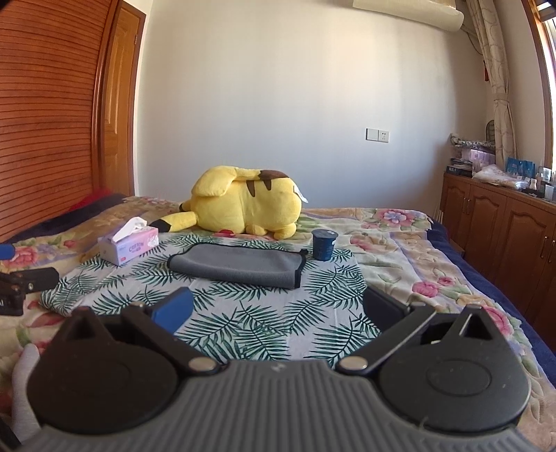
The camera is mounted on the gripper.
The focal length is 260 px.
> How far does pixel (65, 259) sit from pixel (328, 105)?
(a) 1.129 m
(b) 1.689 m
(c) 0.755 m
(b)
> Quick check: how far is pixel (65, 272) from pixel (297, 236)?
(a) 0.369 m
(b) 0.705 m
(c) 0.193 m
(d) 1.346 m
(b)
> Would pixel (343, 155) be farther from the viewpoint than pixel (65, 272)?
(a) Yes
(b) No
(a)
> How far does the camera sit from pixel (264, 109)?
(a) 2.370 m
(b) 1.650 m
(b)
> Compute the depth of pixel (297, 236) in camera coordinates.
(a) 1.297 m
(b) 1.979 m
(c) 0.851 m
(c)
